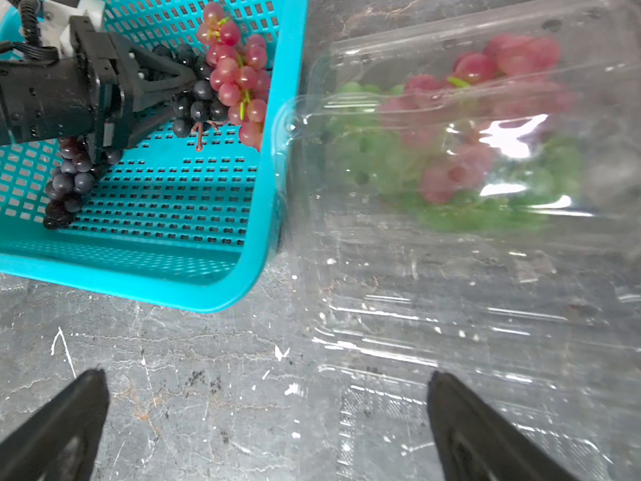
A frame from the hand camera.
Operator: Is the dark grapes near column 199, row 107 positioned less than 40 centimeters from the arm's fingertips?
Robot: yes
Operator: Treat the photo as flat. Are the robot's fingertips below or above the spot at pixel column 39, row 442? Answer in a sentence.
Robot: The robot's fingertips appear above the spot at pixel column 39, row 442 in the photo.
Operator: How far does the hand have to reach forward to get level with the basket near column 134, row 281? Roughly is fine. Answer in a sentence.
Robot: The basket near column 134, row 281 lies ahead of the gripper tips, along the gripper axis, by 8 centimeters.
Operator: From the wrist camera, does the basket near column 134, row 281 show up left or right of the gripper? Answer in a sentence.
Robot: Relative to the end effector, the basket near column 134, row 281 falls on the left.
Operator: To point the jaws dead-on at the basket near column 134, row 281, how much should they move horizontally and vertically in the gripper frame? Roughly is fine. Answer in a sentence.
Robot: To line the gripper up with the basket near column 134, row 281 in its own frame, it should move 8 centimeters to the left and 3 centimeters down.
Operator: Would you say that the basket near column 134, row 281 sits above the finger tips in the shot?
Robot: Yes.
